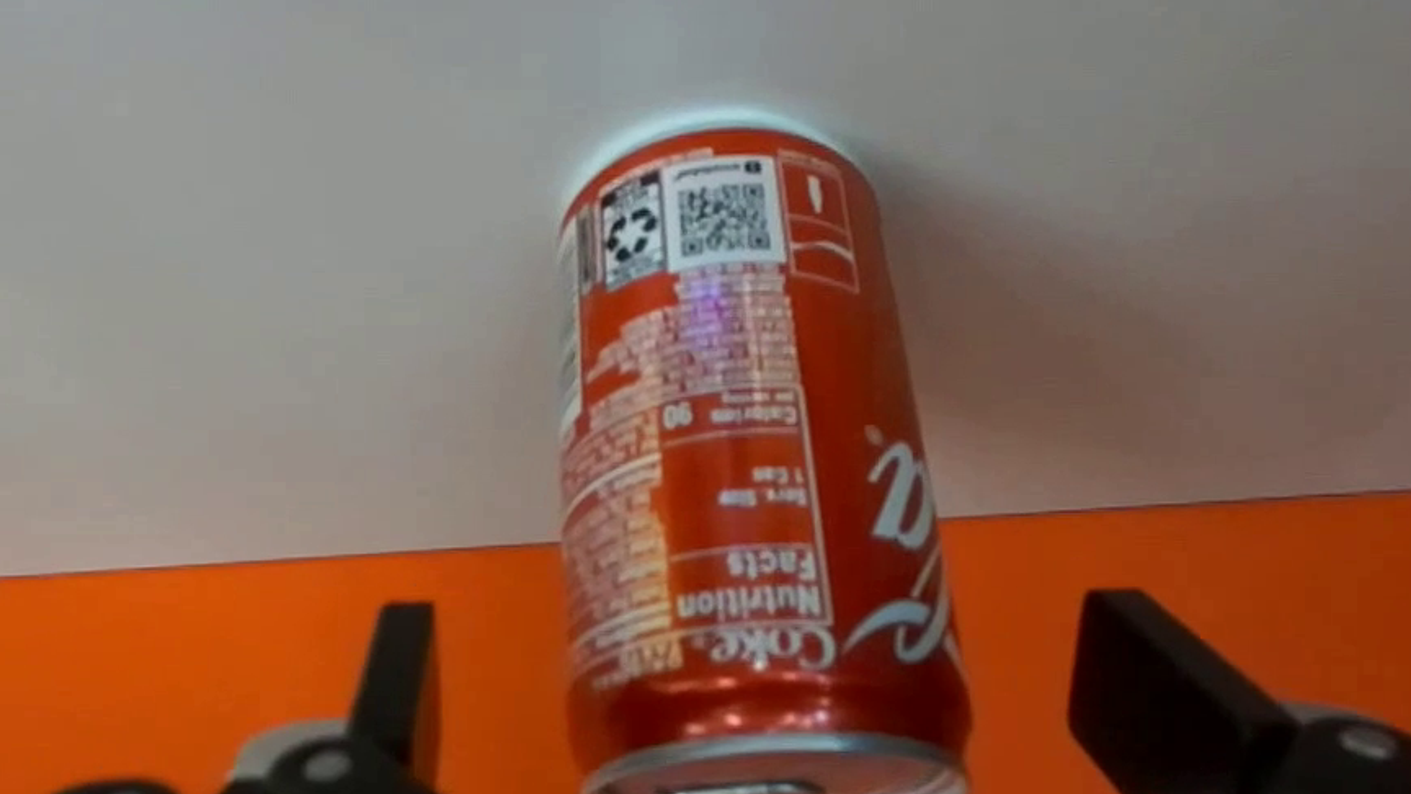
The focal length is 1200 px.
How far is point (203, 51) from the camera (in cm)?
19.0
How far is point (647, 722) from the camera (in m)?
0.162
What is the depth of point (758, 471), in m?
0.170
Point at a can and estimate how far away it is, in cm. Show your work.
Position in the image: (732, 423)
Opposite edges: (561, 495), (930, 477)
Size in pixels = sqrt((930 - 561)^2 + (495 - 477)^2) = 369 px
True size: about 5.6 cm
Depth = focal length * true size / size in pixels = 1200 * 5.6 / 369 = 18.2 cm
